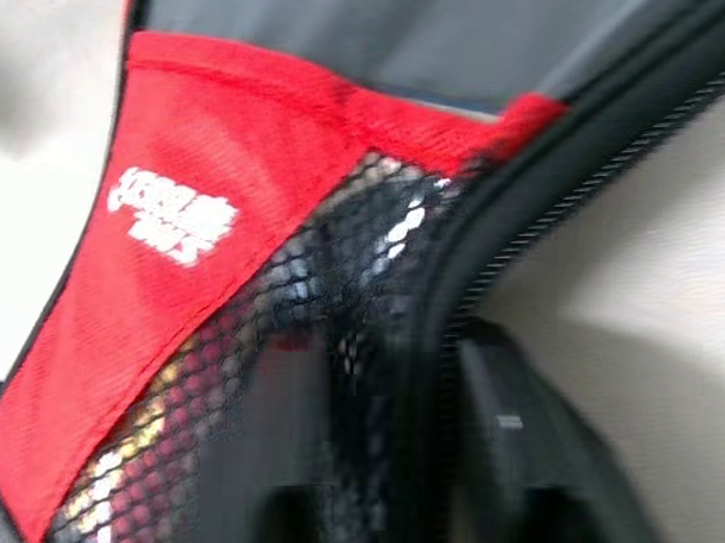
In this image, the depth of the spot at pixel (74, 521) is roughly 103 millimetres.
In this image, the depth of the spot at pixel (190, 332) is roughly 100 millimetres.
The real-world distance between the spot at pixel (391, 63) and the spot at pixel (48, 49) is approximately 202 millimetres.
In this image, the depth of the spot at pixel (391, 63) is roughly 103 millimetres.
The spot at pixel (411, 487) has a depth from the camera of 79 millimetres.
The additional distance from the camera to the spot at pixel (48, 49), beyond the spot at pixel (708, 203), is 145 millimetres.
The spot at pixel (679, 212) has a depth from the camera of 90 millimetres.
